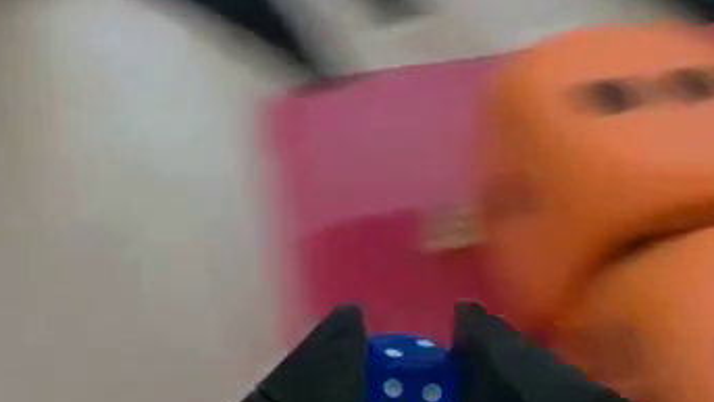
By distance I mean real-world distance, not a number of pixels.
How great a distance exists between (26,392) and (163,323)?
52mm

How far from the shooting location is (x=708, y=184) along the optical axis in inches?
7.29

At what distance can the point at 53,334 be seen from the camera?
250 millimetres

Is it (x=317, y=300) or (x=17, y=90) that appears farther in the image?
(x=17, y=90)

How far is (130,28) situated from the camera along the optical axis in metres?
0.38

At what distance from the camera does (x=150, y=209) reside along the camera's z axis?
28.9 centimetres

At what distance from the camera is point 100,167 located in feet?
1.01

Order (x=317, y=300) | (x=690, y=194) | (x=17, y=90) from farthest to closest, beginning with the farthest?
(x=17, y=90), (x=317, y=300), (x=690, y=194)

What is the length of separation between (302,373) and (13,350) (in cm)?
21.0

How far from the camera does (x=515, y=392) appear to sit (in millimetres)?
75

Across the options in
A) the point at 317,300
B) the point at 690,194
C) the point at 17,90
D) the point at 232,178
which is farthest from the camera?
the point at 17,90

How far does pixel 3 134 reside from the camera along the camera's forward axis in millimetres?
325

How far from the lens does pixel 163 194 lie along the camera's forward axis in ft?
0.96

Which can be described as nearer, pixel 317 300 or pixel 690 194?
pixel 690 194

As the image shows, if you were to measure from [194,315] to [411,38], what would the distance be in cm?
19.1

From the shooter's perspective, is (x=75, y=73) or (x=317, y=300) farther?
(x=75, y=73)

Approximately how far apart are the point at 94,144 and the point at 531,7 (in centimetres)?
24.0

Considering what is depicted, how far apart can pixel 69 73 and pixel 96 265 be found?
13.3 cm

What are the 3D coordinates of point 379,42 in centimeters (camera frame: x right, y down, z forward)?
(1.2, -8.3, 36.0)

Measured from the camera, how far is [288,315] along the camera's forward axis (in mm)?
251

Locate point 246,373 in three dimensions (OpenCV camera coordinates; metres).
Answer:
(-0.039, 0.061, 0.236)

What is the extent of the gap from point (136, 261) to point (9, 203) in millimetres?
73

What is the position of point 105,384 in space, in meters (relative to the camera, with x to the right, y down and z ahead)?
(-0.089, 0.065, 0.235)
